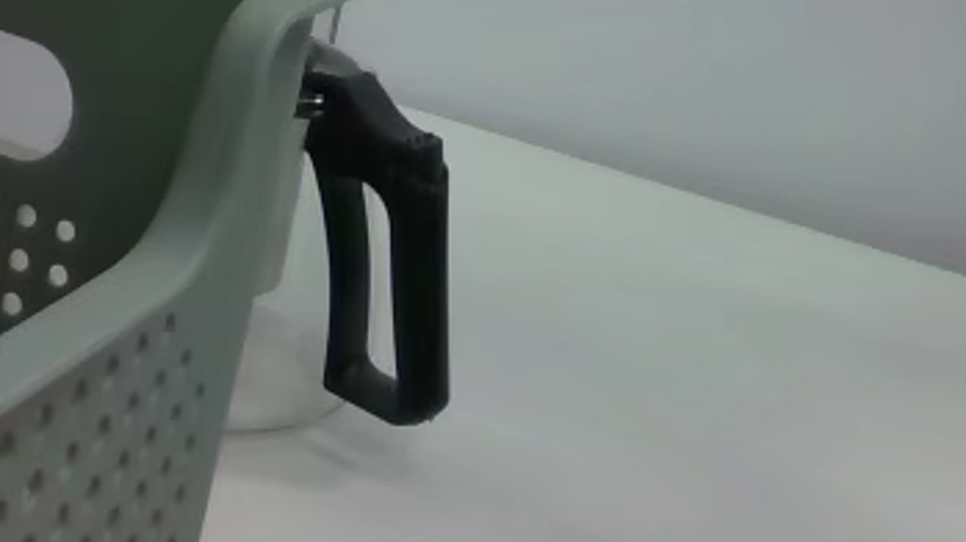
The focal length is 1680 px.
Question: How long is the black handle at (358, 136) at its longest point?
Answer: 10.9cm

